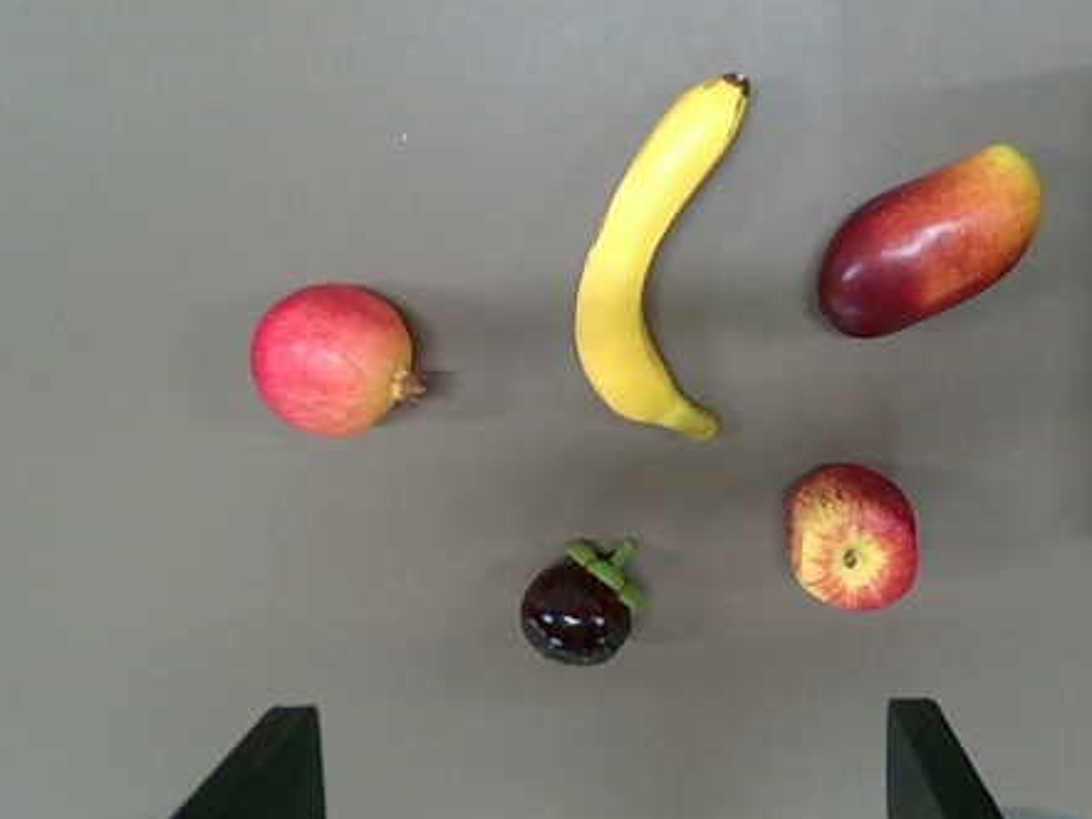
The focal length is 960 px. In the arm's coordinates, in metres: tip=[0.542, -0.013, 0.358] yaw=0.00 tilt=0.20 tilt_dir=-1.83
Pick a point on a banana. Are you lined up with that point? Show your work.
Banana: at (645, 261)
Going straight down, the gripper lands at: (684, 290)
Gap right in the picture ≈ -0.018 m
Gap up in the picture ≈ 0.022 m
Picture right, in the arm's axes = (cos(yaw), sin(yaw)) = (cos(0.00), sin(0.00)) = (1.000, 0.000)
Picture up, in the arm's axes = (-sin(yaw), cos(yaw)) = (0.000, 1.000)
Move = gap right * picture right + gap up * picture up = -0.018 * (1.000, 0.000) + 0.022 * (0.000, 1.000) = (-0.018, 0.022) m
New position = tip + move = (0.542, -0.013) + (-0.018, 0.022) = (0.524, 0.009) m
Length of the move = sqrt((-0.018)^2 + 0.022^2) = 0.028 m
Lined up (within 0.02 m)? 0.028 >= 0.02, so no
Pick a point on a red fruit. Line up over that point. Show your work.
Red fruit: at (330, 360)
Going straight down, the gripper lands at: (684, 290)
Gap right in the picture ≈ -0.168 m
Gap up in the picture ≈ -0.017 m
Picture right, in the arm's axes = (cos(yaw), sin(yaw)) = (cos(0.00), sin(0.00)) = (1.000, 0.000)
Picture up, in the arm's axes = (-sin(yaw), cos(yaw)) = (0.000, 1.000)
Move = gap right * picture right + gap up * picture up = -0.168 * (1.000, 0.000) + (-0.017) * (0.000, 1.000) = (-0.168, -0.017) m
New position = tip + move = (0.542, -0.013) + (-0.168, -0.017) = (0.374, -0.030) m
Length of the move = sqrt((-0.168)^2 + (-0.017)^2) = 0.169 m
Lined up before moving (within 0.02 m)? 0.169 >= 0.02, so no
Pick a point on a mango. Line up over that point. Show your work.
Mango: at (929, 241)
Going straight down, the gripper lands at: (684, 290)
Gap right in the picture ≈ 0.117 m
Gap up in the picture ≈ 0.033 m
Picture right, in the arm's axes = (cos(yaw), sin(yaw)) = (cos(0.00), sin(0.00)) = (1.000, 0.000)
Picture up, in the arm's axes = (-sin(yaw), cos(yaw)) = (0.000, 1.000)
Move = gap right * picture right + gap up * picture up = 0.117 * (1.000, 0.000) + 0.033 * (0.000, 1.000) = (0.117, 0.033) m
New position = tip + move = (0.542, -0.013) + (0.117, 0.033) = (0.659, 0.020) m
Length of the move = sqrt(0.117^2 + 0.033^2) = 0.122 m
Lined up before moving (within 0.02 m)? 0.122 >= 0.02, so no
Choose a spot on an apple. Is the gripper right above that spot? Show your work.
Apple: at (855, 538)
Going straight down, the gripper lands at: (684, 290)
Gap right in the picture ≈ 0.086 m
Gap up in the picture ≈ -0.116 m
Picture right, in the arm's axes = (cos(yaw), sin(yaw)) = (cos(0.00), sin(0.00)) = (1.000, 0.000)
Picture up, in the arm's axes = (-sin(yaw), cos(yaw)) = (0.000, 1.000)
Move = gap right * picture right + gap up * picture up = 0.086 * (1.000, 0.000) + (-0.116) * (0.000, 1.000) = (0.086, -0.116) m
New position = tip + move = (0.542, -0.013) + (0.086, -0.116) = (0.628, -0.129) m
Length of the move = sqrt(0.086^2 + (-0.116)^2) = 0.144 m
Lined up (within 0.02 m)? 0.144 >= 0.02, so no
